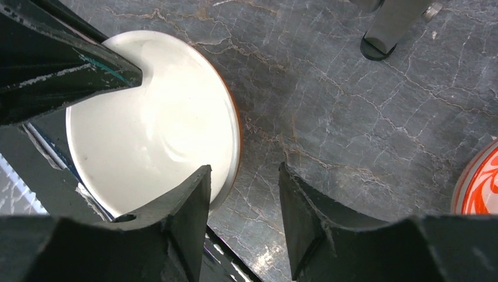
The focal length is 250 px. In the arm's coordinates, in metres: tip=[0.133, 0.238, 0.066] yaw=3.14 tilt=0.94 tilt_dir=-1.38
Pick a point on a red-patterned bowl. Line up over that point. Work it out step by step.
Red-patterned bowl: pixel (483, 167)
Where the gripper would land: (245, 170)
Offset right in the picture ≈ 0.117 m
Offset up in the picture ≈ 0.003 m
Picture right, in the arm's axes = (cos(yaw), sin(yaw)) = (cos(3.14), sin(3.14)) = (-1.000, 0.002)
Picture up, in the arm's axes = (-sin(yaw), cos(yaw)) = (-0.002, -1.000)
Move = offset right · picture right + offset up · picture up = 0.117 · (-1.000, 0.002) + 0.003 · (-0.002, -1.000) = (-0.117, -0.003) m
Target = tip + move = (0.133, 0.238) + (-0.117, -0.003) = (0.016, 0.235) m
Distance to move = √((-0.117)² + (-0.003)²) = 0.117 m
Lined up already (within 0.02 m)? 0.117 ≥ 0.02, so no
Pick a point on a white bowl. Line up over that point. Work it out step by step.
White bowl: pixel (151, 130)
Where the gripper would land: (245, 170)
Offset right in the picture ≈ -0.076 m
Offset up in the picture ≈ 0.026 m
Picture right, in the arm's axes = (cos(yaw), sin(yaw)) = (cos(3.14), sin(3.14)) = (-1.000, 0.002)
Picture up, in the arm's axes = (-sin(yaw), cos(yaw)) = (-0.002, -1.000)
Move = offset right · picture right + offset up · picture up = -0.076 · (-1.000, 0.002) + 0.026 · (-0.002, -1.000) = (0.076, -0.026) m
Target = tip + move = (0.133, 0.238) + (0.076, -0.026) = (0.209, 0.212) m
Distance to move = √(0.076² + (-0.026)²) = 0.080 m
Lined up already (within 0.02 m)? 0.080 ≥ 0.02, so no
